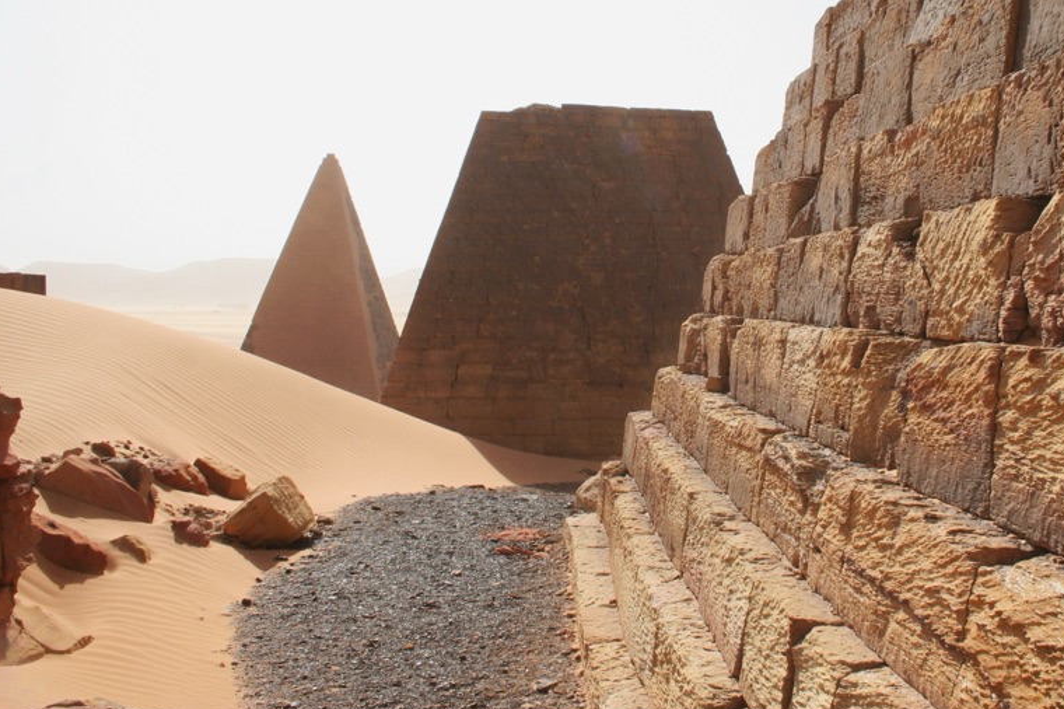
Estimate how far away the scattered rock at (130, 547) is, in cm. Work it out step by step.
Opposite edges: (112, 538), (150, 560)
True size ≈ 32.5 cm
Apparent size = √((150 - 112)² + (560 - 538)²) = 44 px
Focal length ≈ 1000 px
Depth = focal length × true size / apparent size = 1000 × 32.5 / 44 = 738.6 cm
